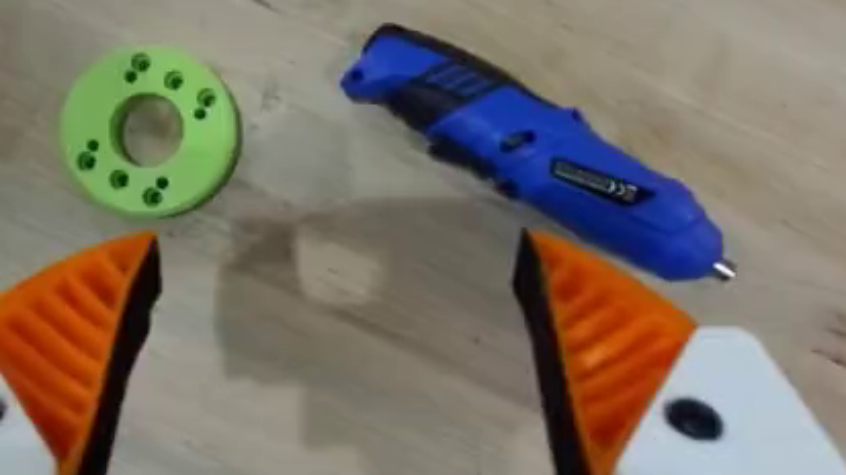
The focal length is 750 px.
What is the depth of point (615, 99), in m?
0.37
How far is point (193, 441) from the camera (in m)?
0.37
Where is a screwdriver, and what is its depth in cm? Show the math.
Pixel: (537, 156)
Opposite edges: (523, 202), (575, 108)
Apparent span = sqrt((575 - 523)^2 + (202 - 108)^2) = 107 px
Physical span: about 4.5 cm
Depth = focal length * physical span / apparent span = 750 * 4.5 / 107 = 31.5 cm
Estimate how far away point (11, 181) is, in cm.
38.3
